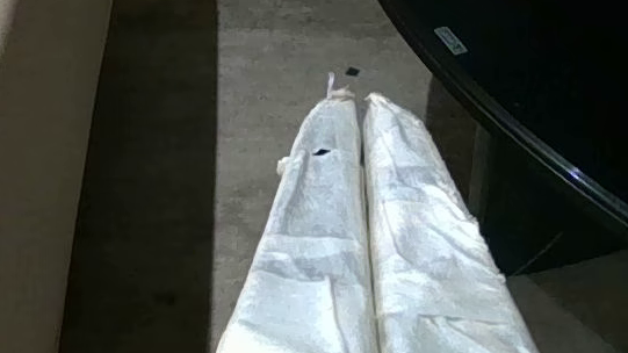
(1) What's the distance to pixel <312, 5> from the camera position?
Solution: roughly 1145 mm
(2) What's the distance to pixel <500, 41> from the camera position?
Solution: roughly 462 mm
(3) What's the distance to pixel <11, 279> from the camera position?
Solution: roughly 477 mm
